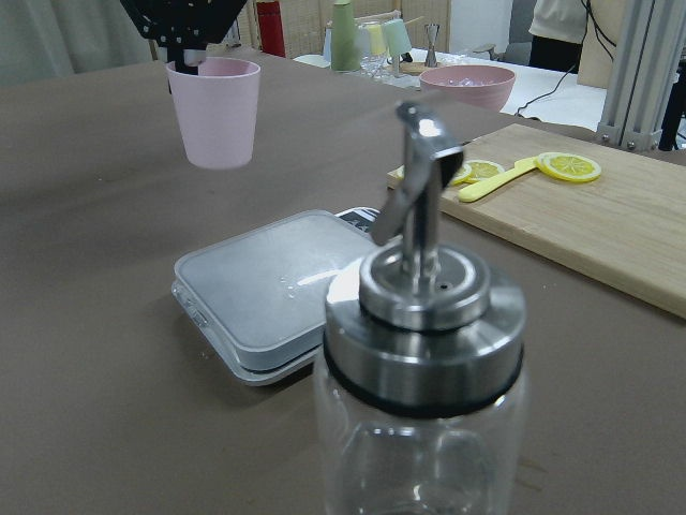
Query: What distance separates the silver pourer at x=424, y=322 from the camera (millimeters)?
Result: About 115 mm
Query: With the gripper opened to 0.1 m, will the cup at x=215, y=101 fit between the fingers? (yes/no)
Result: Yes
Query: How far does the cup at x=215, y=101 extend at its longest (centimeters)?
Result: About 10.9 cm
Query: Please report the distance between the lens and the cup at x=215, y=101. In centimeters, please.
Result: About 42.8 cm
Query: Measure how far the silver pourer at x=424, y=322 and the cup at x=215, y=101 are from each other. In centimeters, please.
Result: About 37.0 cm
